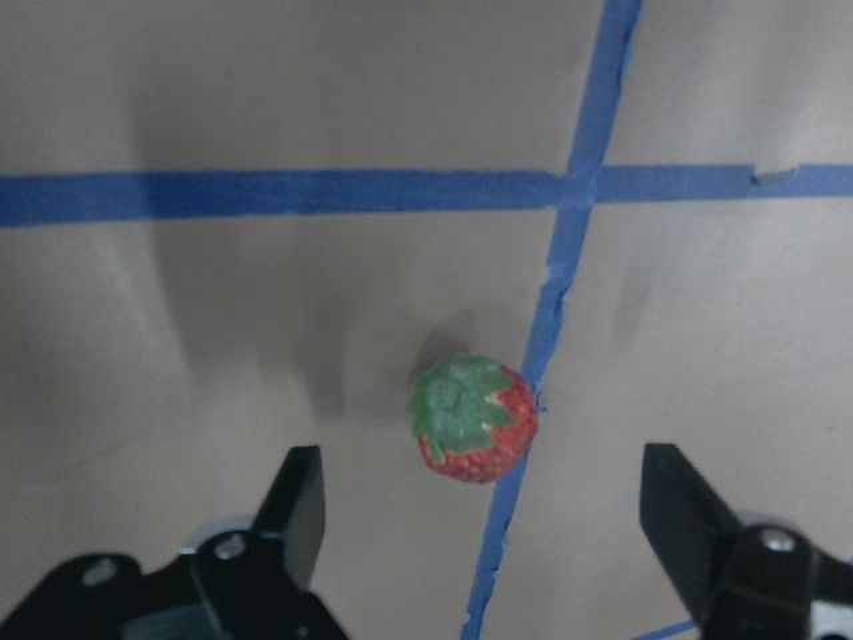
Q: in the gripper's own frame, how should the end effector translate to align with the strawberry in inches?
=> Left: 0.1 in, up: 0.8 in.
